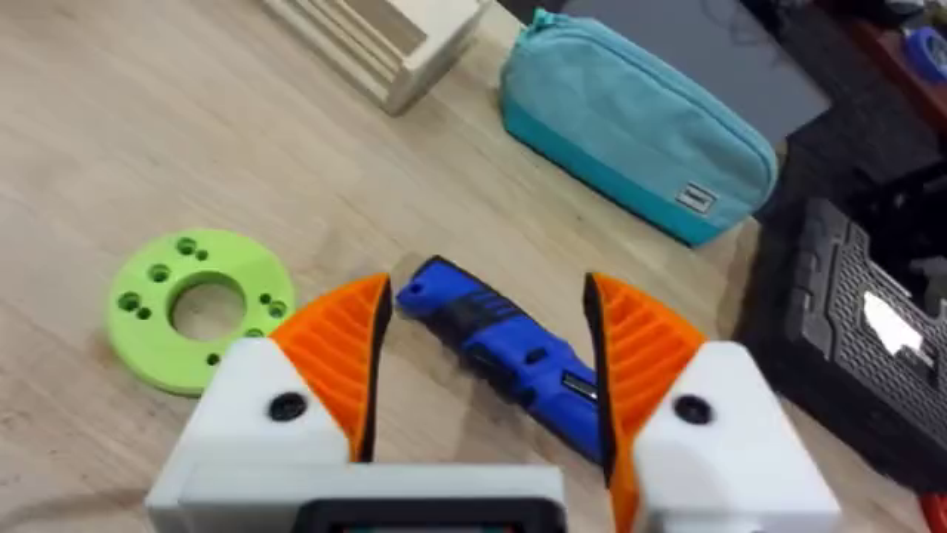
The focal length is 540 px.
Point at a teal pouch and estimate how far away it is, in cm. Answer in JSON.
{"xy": [607, 110], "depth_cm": 39.9}
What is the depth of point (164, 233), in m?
0.303
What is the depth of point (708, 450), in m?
0.129
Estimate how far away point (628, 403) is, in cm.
14.8
